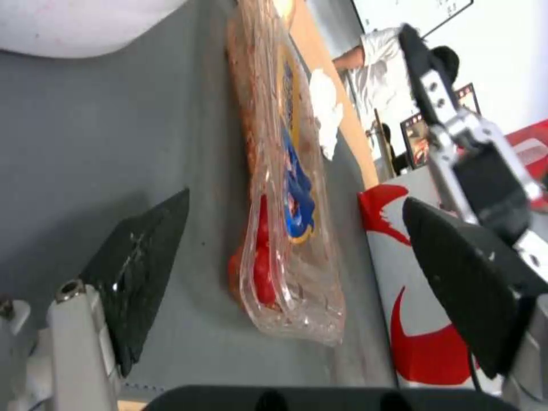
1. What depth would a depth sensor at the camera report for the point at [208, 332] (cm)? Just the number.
14.0
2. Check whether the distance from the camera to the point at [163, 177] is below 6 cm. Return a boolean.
False
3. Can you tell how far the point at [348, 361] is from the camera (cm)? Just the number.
27.1
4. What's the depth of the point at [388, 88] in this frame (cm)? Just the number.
198.6
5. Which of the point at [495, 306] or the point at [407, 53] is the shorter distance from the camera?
point at [495, 306]
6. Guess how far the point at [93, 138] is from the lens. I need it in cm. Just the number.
11.5
